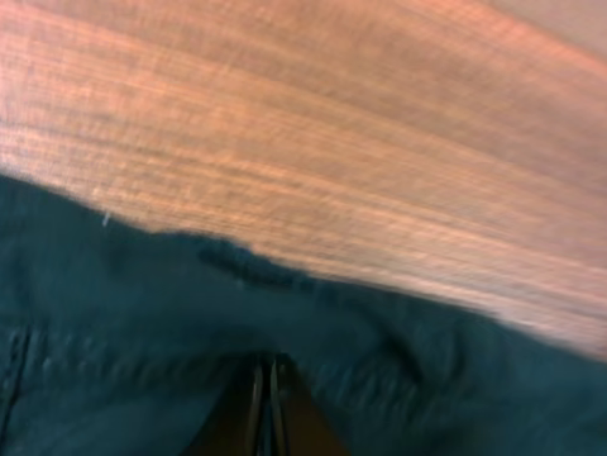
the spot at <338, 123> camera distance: 181 mm
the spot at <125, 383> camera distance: 136 mm
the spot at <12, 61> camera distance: 134 mm
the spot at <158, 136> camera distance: 149 mm
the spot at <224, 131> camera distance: 159 mm
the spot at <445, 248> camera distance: 187 mm
